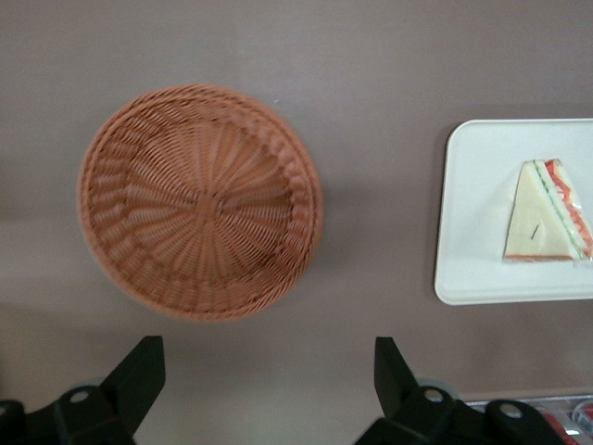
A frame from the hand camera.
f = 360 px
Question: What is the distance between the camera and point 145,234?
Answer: approx. 48.3 centimetres

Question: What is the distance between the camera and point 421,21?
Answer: approx. 44.0 centimetres

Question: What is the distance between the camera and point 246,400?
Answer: approx. 57.6 centimetres

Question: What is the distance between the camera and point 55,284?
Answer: approx. 50.8 centimetres

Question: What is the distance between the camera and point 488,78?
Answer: approx. 46.2 centimetres

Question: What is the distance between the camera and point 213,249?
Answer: approx. 49.1 centimetres

